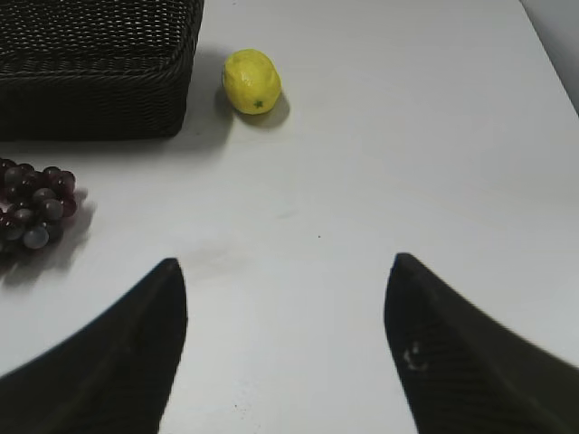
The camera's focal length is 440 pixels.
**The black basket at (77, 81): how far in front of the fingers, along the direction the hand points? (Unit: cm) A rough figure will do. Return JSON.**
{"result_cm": 34}

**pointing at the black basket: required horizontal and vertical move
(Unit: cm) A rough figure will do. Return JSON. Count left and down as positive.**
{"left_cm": 19, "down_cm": 0}

